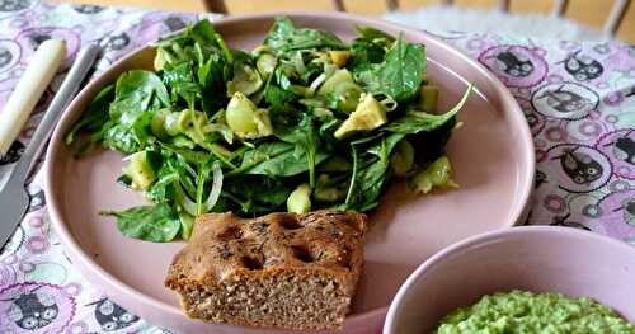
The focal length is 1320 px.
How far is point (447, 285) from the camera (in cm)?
59.5
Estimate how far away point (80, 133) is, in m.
0.732
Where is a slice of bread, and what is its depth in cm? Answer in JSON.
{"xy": [272, 269], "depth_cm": 59.1}
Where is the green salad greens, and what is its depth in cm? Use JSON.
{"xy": [268, 125], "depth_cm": 68.4}
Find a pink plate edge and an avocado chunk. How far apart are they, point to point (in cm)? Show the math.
Pink plate edge: at (144, 300), depth: about 62.6 cm
Avocado chunk: at (363, 117), depth: about 67.5 cm
Offset across the image: about 13.8 cm
Depth offset = 67.5 - 62.6 = 4.9 cm
Distance = sqrt(offset across the image^2 + depth offset^2) = sqrt(13.8^2 + 4.9^2) = 14.6 cm
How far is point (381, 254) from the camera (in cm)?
64.8
